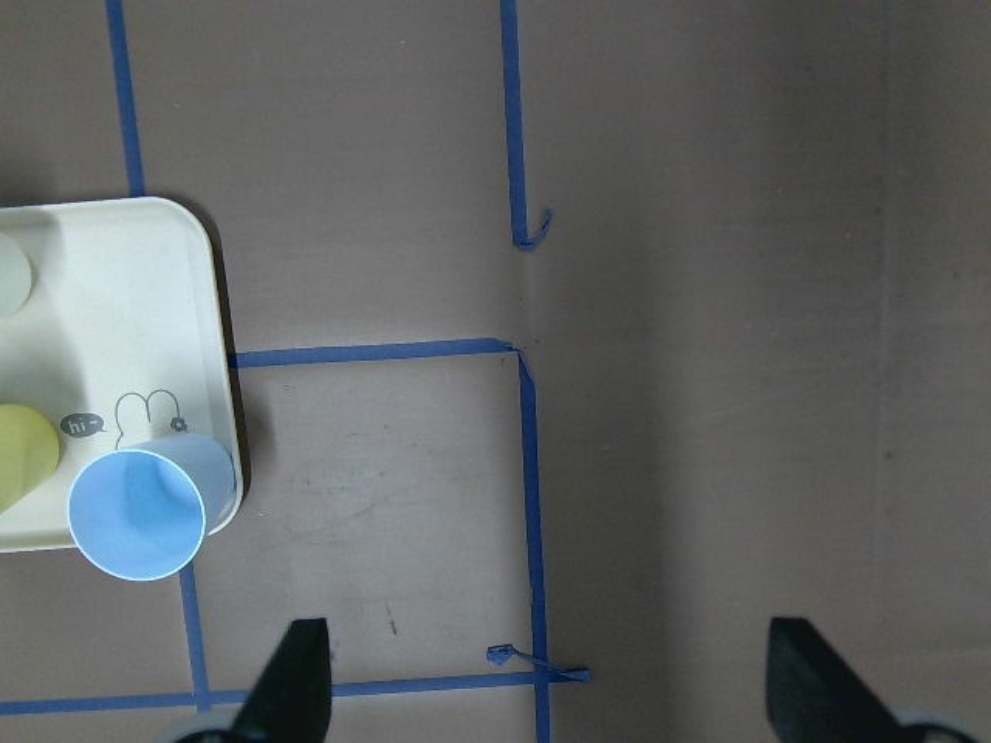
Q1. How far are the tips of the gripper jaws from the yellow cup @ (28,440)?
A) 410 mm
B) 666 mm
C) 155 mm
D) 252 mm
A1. A) 410 mm

